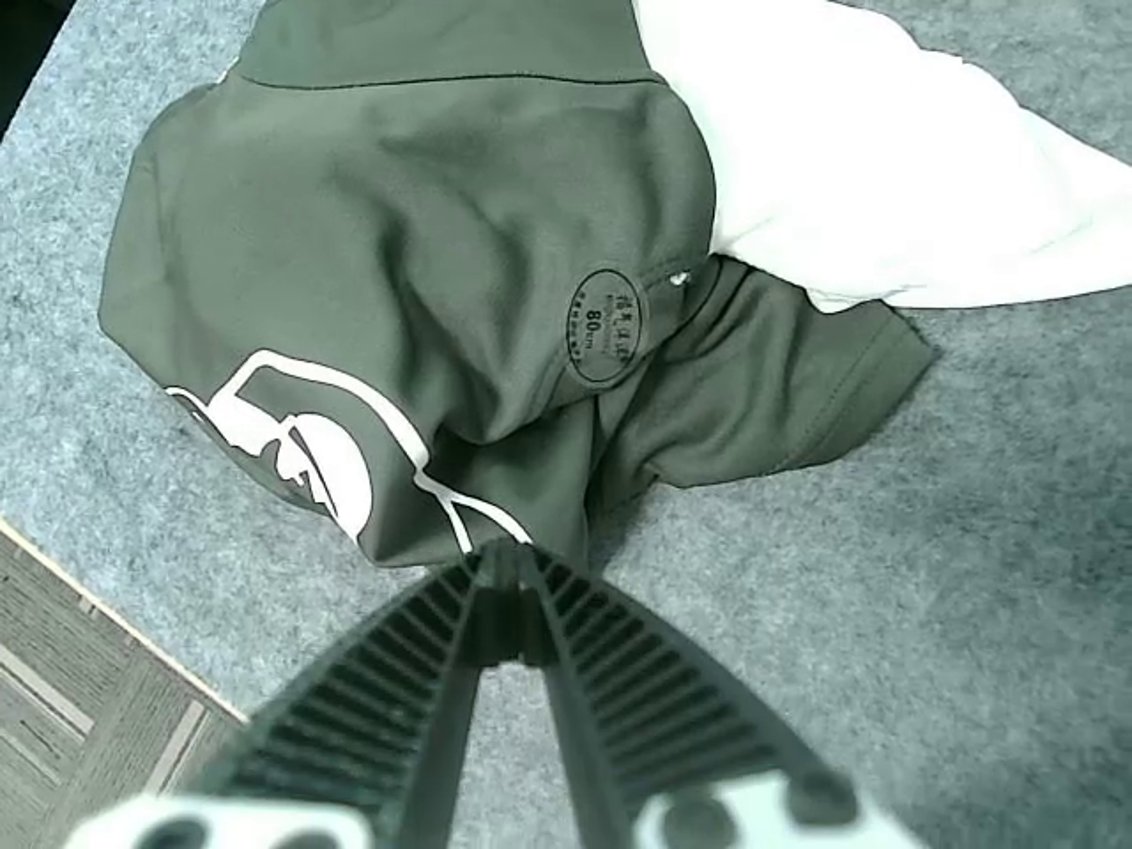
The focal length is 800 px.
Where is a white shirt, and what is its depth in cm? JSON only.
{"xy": [885, 160], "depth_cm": 23.8}
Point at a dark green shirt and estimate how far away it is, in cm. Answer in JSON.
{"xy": [409, 266], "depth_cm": 22.1}
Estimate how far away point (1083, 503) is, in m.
0.242
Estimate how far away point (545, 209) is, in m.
0.222
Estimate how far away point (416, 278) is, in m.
0.222
